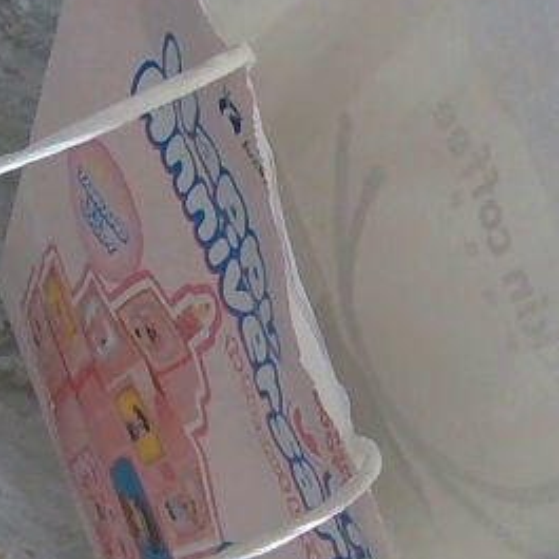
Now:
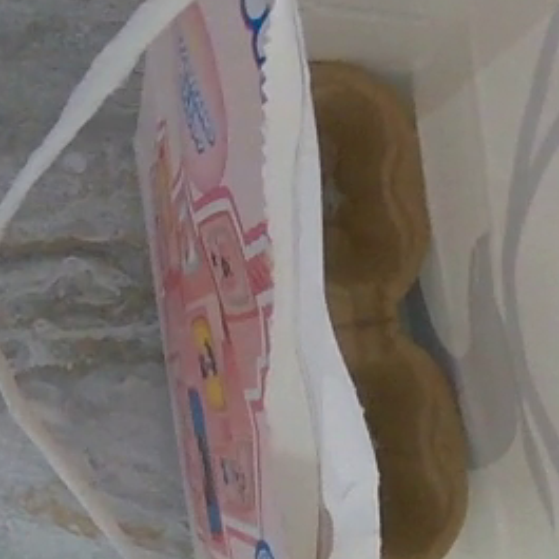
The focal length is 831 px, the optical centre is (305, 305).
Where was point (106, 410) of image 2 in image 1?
out of view
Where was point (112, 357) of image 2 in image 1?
out of view
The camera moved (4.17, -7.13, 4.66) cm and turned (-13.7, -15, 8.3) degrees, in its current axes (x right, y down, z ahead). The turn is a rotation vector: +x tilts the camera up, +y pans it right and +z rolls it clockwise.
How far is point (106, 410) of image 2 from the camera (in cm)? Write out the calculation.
Match in image 1: out of view, so can't triangulate
Estimated depth ~ 37.5 cm
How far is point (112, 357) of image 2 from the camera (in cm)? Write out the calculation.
Match in image 1: out of view, so can't triangulate
Estimated depth ~ 37.7 cm
